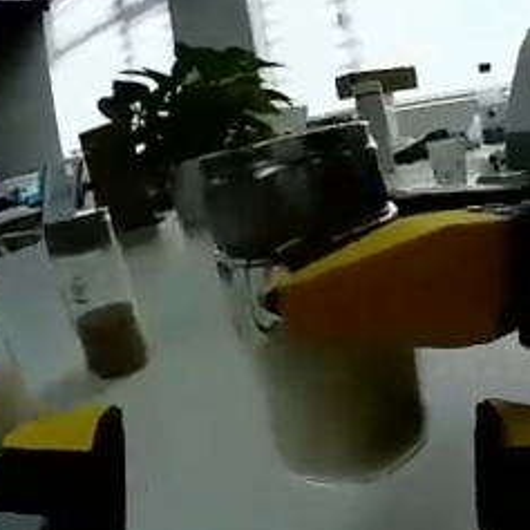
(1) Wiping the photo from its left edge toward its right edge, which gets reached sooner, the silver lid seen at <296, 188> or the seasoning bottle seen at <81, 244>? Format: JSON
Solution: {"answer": "the seasoning bottle"}
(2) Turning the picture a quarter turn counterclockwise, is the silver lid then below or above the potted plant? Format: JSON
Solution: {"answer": "above"}
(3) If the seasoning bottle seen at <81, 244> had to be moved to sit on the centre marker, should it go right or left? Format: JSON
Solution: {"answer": "right"}
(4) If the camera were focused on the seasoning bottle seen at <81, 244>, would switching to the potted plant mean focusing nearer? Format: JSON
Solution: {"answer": "no"}
